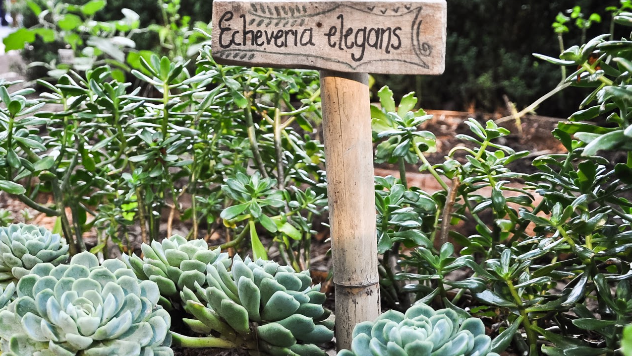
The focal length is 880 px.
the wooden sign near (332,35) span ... 21 cm
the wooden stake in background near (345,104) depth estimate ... 85 cm
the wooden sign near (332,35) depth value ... 82 cm
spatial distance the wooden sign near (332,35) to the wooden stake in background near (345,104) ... 7 cm
